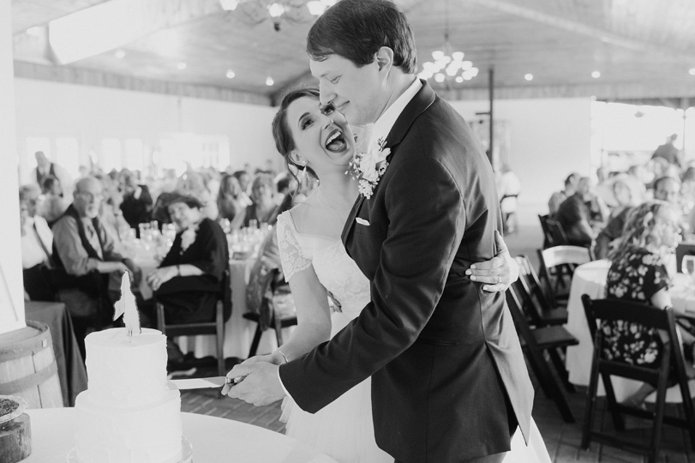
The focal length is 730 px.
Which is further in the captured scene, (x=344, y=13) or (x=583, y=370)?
(x=583, y=370)

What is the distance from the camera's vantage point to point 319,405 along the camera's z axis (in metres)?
1.42

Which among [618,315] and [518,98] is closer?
[618,315]

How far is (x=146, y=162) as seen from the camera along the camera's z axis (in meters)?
16.6

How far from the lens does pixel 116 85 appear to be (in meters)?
15.5

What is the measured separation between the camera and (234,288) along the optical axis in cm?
537

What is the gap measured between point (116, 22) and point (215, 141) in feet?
21.4

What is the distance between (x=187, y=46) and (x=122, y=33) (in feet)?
5.23

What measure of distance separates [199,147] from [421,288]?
17782 mm

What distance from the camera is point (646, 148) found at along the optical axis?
801 inches

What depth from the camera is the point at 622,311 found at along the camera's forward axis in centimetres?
348

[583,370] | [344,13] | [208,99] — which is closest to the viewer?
[344,13]

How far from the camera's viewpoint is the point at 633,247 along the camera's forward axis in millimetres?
3847

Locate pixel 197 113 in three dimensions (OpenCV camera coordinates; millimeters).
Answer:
(-3752, -2946, 18174)

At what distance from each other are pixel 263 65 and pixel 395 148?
1620 centimetres

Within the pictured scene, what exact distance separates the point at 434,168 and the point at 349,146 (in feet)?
2.48

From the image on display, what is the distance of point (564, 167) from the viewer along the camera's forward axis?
20197 millimetres

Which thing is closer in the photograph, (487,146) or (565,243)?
(565,243)

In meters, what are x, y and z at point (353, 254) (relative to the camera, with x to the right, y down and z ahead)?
(0.01, 0.05, 1.49)

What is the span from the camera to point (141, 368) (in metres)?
1.15

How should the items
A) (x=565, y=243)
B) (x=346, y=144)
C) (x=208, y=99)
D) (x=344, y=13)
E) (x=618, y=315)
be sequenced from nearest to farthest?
(x=344, y=13)
(x=346, y=144)
(x=618, y=315)
(x=565, y=243)
(x=208, y=99)

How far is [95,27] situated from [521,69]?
10.4m

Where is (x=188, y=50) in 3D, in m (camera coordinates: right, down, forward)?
(-3.13, -3.57, 14.34)
